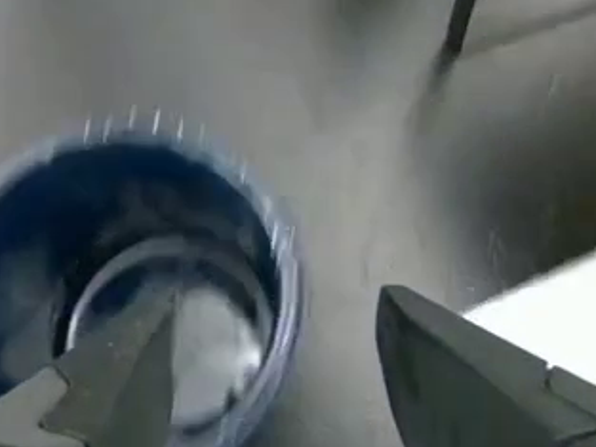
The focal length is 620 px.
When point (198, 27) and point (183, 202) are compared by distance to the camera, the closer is point (183, 202).
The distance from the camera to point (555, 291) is 24.5 cm.
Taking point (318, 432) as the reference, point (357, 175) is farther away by 3.5 cm.
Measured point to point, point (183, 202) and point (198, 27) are 12.1 cm apart.
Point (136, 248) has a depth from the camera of 23.8 cm.
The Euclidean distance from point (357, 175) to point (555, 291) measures 8.7 cm.
